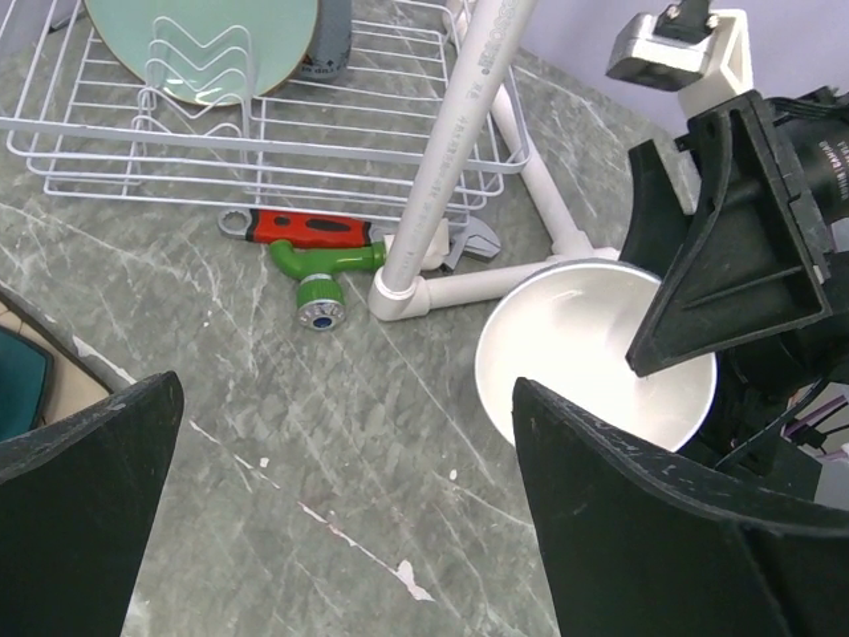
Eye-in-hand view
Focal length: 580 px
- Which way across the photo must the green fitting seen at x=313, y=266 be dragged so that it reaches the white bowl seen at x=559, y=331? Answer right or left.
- right
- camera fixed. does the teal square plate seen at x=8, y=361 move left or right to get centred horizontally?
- right
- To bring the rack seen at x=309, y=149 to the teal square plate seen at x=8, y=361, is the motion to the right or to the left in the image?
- left
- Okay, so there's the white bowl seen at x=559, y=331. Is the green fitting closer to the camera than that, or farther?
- farther
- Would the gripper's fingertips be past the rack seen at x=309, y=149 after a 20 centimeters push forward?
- no
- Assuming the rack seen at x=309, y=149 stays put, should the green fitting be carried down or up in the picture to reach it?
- up
